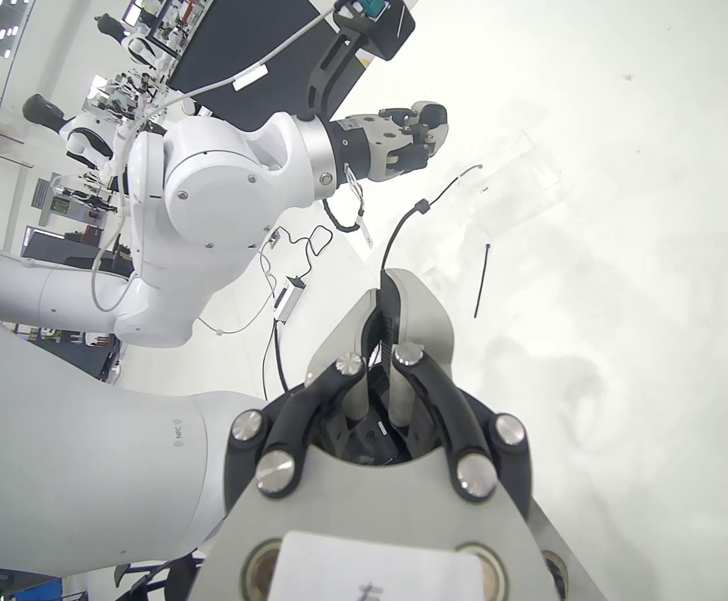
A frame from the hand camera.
What's the z-distance of the point at [280, 406] from the camera? Round it. Say it as you would aloud. -> eight centimetres
What's the z-distance of the point at [577, 343] from the camera? Round it. Say it as you would aloud. -> twenty-eight centimetres
What's the z-distance of the point at [194, 258] from the camera? Round it. Say it as you would aloud. -> twenty-two centimetres
